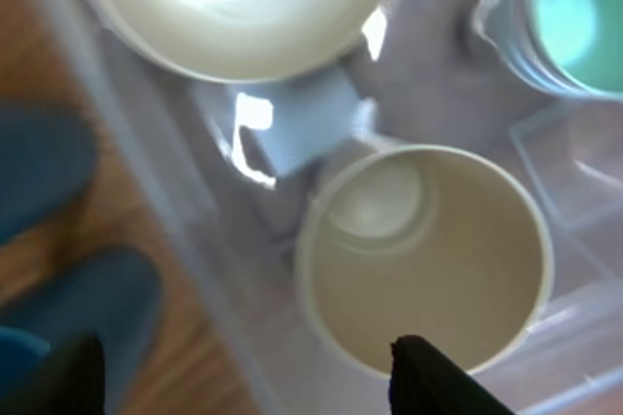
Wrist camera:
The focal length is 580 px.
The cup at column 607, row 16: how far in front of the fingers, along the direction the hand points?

22.5 centimetres

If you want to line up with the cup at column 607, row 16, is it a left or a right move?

Right

